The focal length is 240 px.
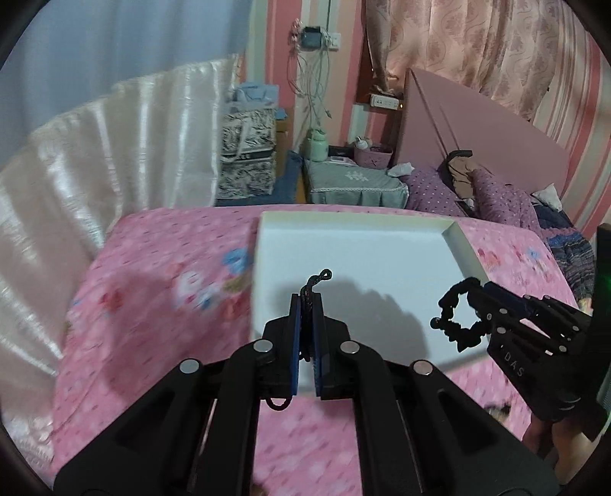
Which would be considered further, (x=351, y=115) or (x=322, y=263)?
(x=351, y=115)

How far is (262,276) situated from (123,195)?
1.010ft

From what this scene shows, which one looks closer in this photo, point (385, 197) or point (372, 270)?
point (372, 270)

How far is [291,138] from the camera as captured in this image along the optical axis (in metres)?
1.16

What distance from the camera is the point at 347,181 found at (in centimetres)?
105.2

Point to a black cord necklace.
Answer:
(309, 296)

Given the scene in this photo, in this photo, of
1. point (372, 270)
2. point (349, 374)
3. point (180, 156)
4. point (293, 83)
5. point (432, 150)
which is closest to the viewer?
point (349, 374)

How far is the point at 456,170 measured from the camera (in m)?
1.03

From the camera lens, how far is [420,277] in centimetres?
31.5

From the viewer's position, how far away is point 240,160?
30.25 inches

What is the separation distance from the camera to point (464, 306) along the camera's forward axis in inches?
11.12

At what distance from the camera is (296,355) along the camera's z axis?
0.236 feet

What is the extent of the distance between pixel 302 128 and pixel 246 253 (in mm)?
1016

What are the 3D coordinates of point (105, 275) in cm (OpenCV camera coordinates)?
(-30.2, 4.9, 26.0)

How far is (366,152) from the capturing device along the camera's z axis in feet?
3.68

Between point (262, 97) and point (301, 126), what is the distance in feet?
0.87

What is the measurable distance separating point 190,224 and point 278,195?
1.875ft

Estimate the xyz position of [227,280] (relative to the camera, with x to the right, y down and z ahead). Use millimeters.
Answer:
(-97, 45, 279)
